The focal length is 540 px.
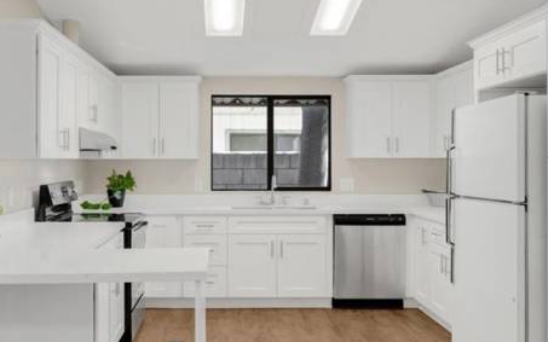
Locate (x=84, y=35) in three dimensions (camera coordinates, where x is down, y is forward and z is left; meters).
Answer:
(-1.23, 4.71, 1.72)

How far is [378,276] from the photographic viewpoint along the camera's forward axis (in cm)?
538

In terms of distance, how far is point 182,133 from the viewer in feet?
18.3

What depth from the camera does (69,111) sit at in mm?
3784

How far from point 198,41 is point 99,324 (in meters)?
2.80

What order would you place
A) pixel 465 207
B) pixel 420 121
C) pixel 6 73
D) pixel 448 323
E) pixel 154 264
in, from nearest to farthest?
pixel 154 264 < pixel 6 73 < pixel 465 207 < pixel 448 323 < pixel 420 121

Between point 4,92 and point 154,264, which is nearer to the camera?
point 154,264

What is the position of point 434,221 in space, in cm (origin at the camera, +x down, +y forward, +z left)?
(44, 490, -139)

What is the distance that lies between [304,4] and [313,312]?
2826mm

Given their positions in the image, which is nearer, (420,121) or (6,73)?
(6,73)

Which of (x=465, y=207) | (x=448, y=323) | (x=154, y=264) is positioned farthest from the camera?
(x=448, y=323)

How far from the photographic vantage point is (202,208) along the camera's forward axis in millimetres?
5488

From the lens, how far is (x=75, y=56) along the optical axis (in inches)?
156

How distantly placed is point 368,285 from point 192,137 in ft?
7.54

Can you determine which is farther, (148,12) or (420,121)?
(420,121)

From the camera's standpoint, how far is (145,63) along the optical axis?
17.7 feet

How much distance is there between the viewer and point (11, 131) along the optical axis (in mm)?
3115

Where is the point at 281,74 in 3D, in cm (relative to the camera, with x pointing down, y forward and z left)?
(-104, 583, -6)

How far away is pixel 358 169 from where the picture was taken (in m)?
6.04

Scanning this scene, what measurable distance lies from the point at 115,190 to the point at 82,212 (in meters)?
0.73

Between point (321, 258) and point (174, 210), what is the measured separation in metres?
1.50

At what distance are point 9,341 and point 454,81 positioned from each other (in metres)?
4.42

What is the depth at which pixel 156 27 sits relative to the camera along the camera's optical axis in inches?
185
